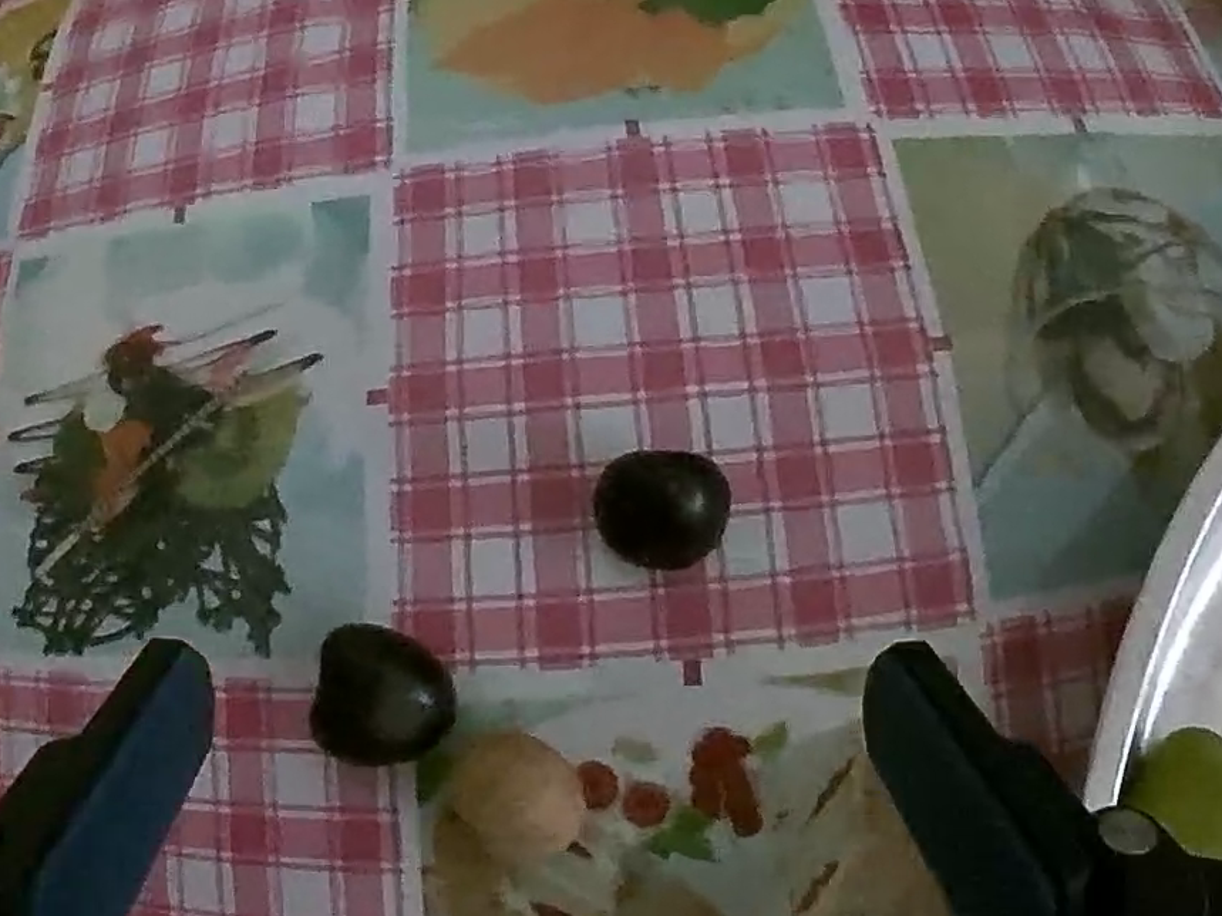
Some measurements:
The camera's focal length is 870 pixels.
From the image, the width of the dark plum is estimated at 0.027m.
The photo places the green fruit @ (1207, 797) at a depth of 0.116m.
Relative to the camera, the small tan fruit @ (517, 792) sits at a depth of 0.146m.
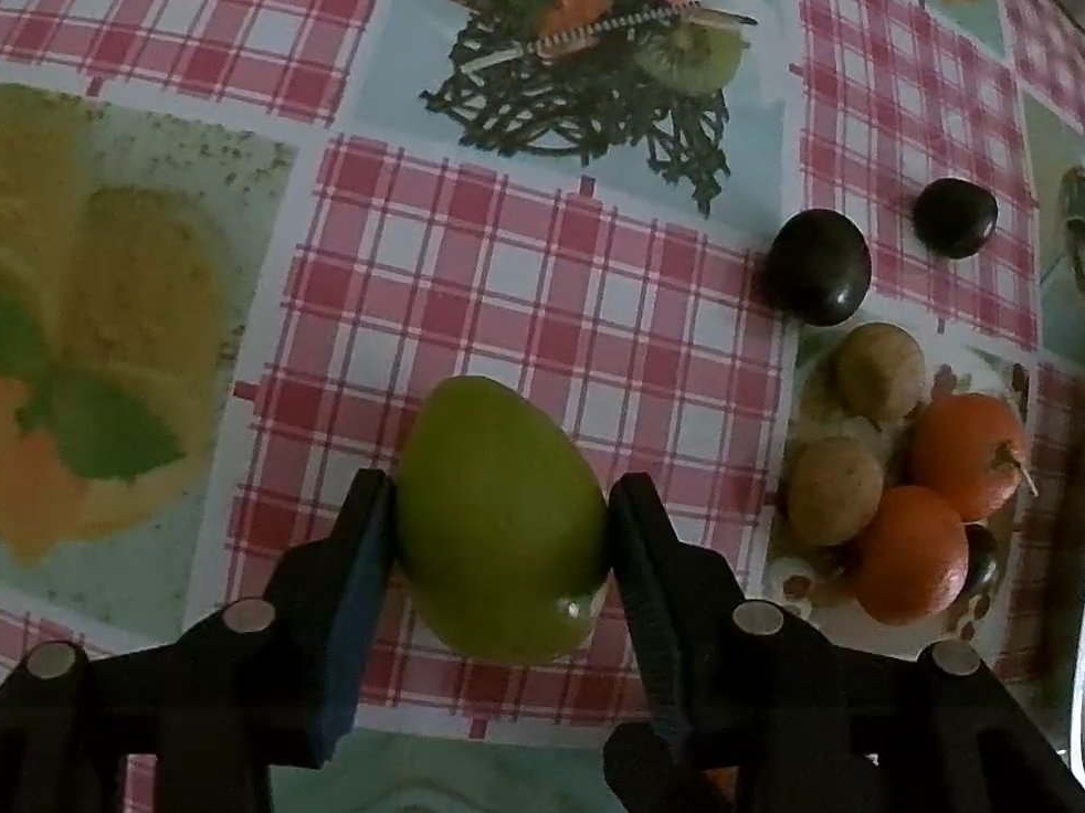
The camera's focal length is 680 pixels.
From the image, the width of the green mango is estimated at 0.036m.
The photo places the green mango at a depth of 0.106m.
